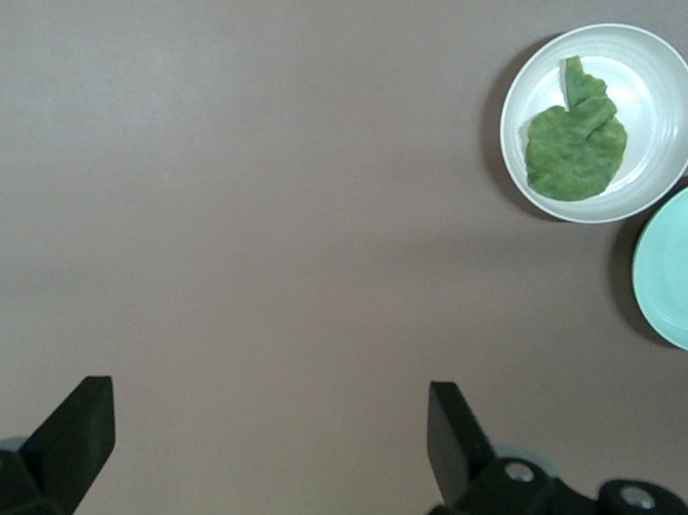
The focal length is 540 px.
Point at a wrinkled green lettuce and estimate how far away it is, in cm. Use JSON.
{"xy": [575, 147], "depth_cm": 54.1}
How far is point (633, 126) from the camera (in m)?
0.550
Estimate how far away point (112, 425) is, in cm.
15.1
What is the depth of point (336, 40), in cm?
54.8
